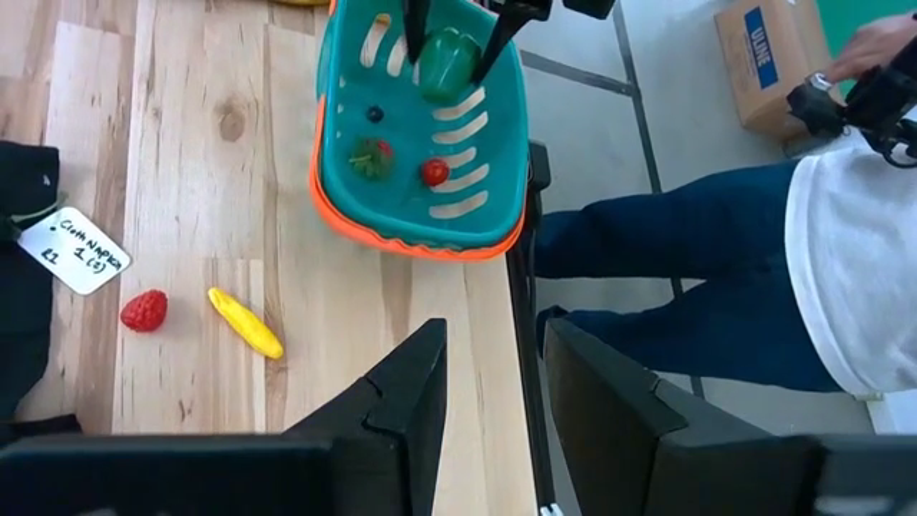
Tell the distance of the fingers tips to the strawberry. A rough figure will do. Right now, the strawberry is 278mm from the gripper tips.
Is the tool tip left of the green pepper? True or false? false
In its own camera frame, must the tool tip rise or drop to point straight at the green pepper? Judging by the wrist camera, the tool tip reaches alignment with the green pepper by moving up.
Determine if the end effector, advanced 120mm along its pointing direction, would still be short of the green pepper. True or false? true
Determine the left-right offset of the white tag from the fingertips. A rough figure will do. The lateral shift required before the jaws line up with the white tag is 255mm left.
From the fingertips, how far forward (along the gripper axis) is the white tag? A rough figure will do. Along where the gripper points, the separation between its tips and the white tag is 178mm.
